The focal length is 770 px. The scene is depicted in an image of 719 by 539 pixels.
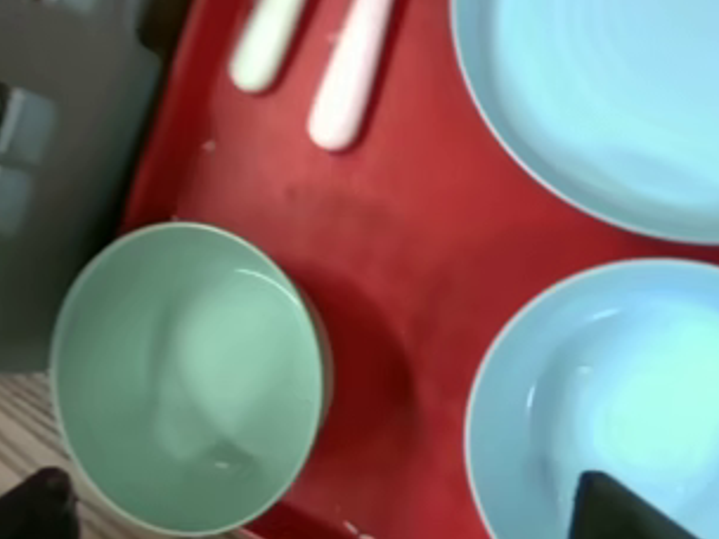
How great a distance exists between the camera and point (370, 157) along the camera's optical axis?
12.53 inches

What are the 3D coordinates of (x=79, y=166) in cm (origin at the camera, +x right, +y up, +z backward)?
(-12.4, 4.6, -33.2)

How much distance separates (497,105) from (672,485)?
0.151 metres

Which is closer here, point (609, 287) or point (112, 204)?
point (609, 287)

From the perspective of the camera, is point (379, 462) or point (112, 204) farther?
point (112, 204)

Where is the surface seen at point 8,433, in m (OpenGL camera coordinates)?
(-0.176, -0.082, -0.379)

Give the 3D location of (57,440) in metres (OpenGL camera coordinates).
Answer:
(-0.147, -0.083, -0.370)

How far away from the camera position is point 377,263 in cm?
31.7

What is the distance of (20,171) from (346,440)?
17.4 centimetres

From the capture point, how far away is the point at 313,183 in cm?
32.6

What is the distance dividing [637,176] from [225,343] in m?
0.181

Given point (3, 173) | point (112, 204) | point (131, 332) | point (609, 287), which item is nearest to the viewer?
point (609, 287)

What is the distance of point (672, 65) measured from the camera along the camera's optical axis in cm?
28.1

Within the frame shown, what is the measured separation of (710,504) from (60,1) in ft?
0.992

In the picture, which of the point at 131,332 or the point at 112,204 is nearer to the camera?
the point at 131,332

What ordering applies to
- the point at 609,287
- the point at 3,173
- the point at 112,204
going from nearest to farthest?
the point at 609,287 → the point at 3,173 → the point at 112,204

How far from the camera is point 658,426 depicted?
0.280m

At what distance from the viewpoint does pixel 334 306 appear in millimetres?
323

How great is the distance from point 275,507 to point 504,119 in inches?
7.26

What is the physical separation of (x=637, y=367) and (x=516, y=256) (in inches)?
2.31

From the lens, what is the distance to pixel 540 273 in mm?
297

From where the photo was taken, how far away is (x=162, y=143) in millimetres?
337

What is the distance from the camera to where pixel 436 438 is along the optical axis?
309 mm
